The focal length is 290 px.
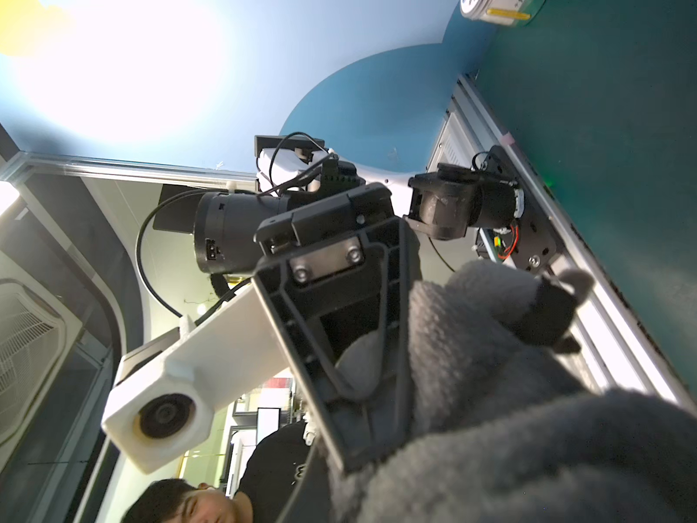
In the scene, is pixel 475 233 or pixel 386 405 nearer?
pixel 386 405

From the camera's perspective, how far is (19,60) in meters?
0.530

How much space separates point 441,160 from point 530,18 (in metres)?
0.279

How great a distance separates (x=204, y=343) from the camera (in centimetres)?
12.4

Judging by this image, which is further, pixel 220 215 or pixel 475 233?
pixel 475 233

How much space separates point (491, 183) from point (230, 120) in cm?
51.9

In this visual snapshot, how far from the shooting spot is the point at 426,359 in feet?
0.212

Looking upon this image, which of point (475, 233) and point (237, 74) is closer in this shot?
point (475, 233)

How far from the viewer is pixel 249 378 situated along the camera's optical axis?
13.8 centimetres

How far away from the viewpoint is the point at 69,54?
20.50 inches

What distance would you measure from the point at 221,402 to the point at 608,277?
0.347m

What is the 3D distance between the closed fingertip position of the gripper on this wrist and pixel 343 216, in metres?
0.064

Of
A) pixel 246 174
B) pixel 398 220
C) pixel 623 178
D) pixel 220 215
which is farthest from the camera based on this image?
pixel 246 174

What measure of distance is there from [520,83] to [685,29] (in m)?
0.197

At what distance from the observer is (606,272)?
0.281 m

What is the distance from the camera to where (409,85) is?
564mm

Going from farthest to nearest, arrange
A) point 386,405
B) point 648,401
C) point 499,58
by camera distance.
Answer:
point 499,58 → point 386,405 → point 648,401

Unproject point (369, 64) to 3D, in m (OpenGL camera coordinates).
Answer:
(0.040, 0.347, -0.535)

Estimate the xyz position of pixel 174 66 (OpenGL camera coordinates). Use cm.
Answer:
(-32.2, 33.5, -53.2)

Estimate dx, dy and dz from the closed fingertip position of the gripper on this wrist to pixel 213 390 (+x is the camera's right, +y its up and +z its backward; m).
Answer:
(-0.060, -0.005, -0.031)

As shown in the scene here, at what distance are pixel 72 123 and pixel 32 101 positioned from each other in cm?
6.5

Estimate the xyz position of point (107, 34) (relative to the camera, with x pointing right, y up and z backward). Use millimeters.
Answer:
(-416, 365, -497)

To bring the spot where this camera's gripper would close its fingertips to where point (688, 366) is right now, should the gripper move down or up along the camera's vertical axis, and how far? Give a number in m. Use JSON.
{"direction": "down", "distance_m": 0.029}

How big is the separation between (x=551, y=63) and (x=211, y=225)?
43.1cm

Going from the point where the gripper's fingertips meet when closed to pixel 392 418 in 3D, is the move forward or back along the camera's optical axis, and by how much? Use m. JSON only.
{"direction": "back", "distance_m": 0.034}

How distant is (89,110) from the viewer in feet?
1.947

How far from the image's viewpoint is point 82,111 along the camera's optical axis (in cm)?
59.6
